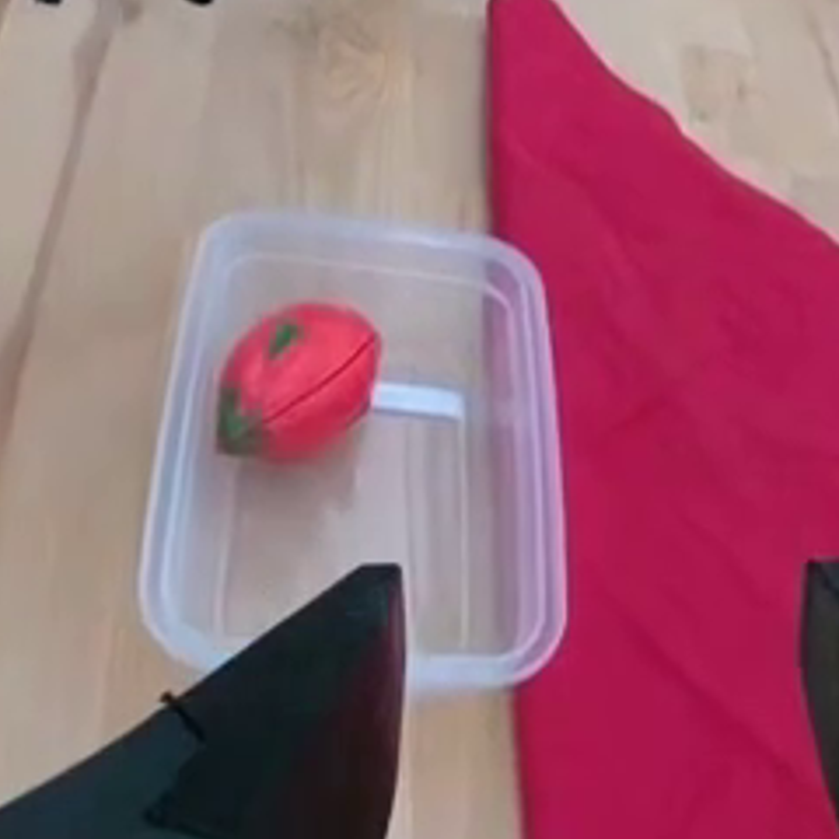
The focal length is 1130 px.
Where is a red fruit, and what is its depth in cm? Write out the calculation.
Pixel: (302, 358)
Edges: (287, 458), (309, 306)
Span in pixels = sqrt((309 - 287)**2 + (458 - 306)**2) = 154 px
Physical span ~ 5.2 cm
Distance = focal length * physical span / span in pixels = 1130 * 5.2 / 154 = 38.2 cm
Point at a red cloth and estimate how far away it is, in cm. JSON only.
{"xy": [791, 431], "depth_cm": 45.4}
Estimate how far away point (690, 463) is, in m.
0.434
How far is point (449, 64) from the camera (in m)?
0.554
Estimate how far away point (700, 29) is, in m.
0.617
